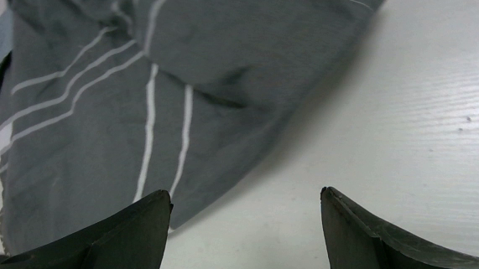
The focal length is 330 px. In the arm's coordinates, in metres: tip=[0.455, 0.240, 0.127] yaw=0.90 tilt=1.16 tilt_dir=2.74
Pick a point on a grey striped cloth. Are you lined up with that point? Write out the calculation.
Grey striped cloth: pixel (164, 80)
Going straight down, the gripper lands at: (314, 204)
Gap right in the picture ≈ -0.129 m
Gap up in the picture ≈ 0.113 m
Picture right, in the arm's axes = (cos(yaw), sin(yaw)) = (cos(0.90), sin(0.90)) = (0.622, 0.783)
Picture up, in the arm's axes = (-sin(yaw), cos(yaw)) = (-0.783, 0.622)
Move = gap right · picture right + gap up · picture up = -0.129 · (0.622, 0.783) + 0.113 · (-0.783, 0.622) = (-0.169, -0.031) m
Target = tip + move = (0.455, 0.240) + (-0.169, -0.031) = (0.286, 0.209) m
Distance to move = √((-0.169)² + (-0.031)²) = 0.172 m
Lined up (within 0.02 m)? 0.172 ≥ 0.02, so no
